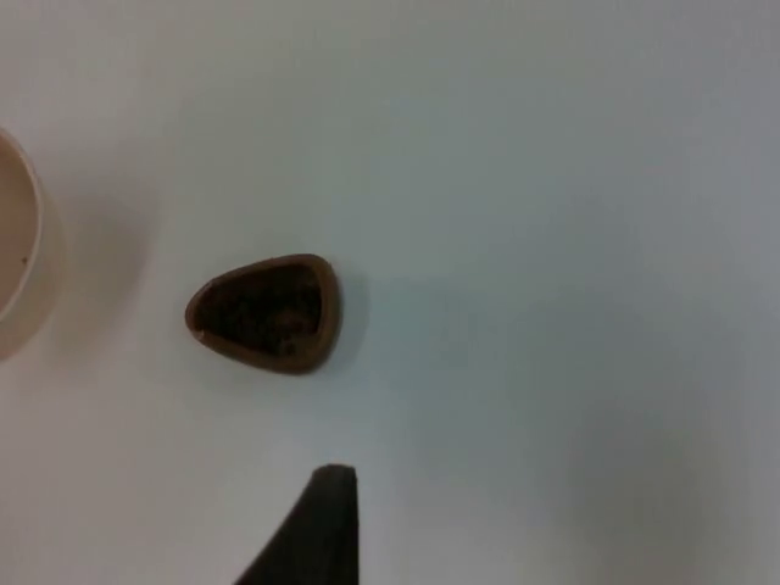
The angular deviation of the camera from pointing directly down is 26°.
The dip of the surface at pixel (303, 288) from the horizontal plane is 47°.
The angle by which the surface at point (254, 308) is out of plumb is 68°.
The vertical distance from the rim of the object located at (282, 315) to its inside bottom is 2 cm.
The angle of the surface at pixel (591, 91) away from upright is 90°.
